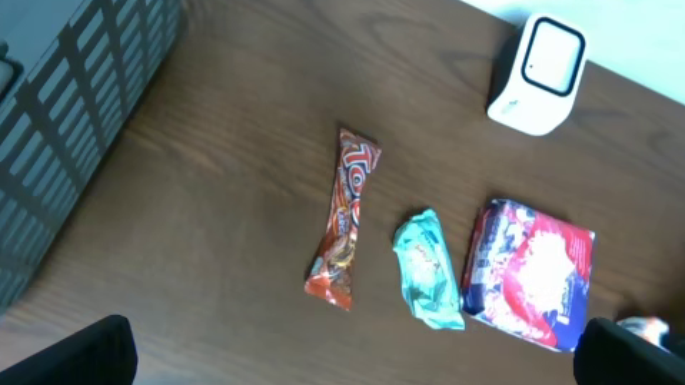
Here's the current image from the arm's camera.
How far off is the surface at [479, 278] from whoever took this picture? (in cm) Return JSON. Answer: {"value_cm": 46.1}
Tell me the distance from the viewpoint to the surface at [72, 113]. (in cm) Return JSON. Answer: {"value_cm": 28.3}
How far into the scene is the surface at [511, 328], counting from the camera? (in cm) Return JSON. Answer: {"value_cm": 45.3}
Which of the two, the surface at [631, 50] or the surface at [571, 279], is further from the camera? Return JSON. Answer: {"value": "surface at [631, 50]"}
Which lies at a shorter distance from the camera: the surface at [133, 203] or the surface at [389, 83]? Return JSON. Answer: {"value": "surface at [133, 203]"}
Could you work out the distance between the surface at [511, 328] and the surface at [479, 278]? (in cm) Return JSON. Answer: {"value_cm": 5.6}
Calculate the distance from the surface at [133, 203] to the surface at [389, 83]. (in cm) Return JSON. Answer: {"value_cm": 30.9}
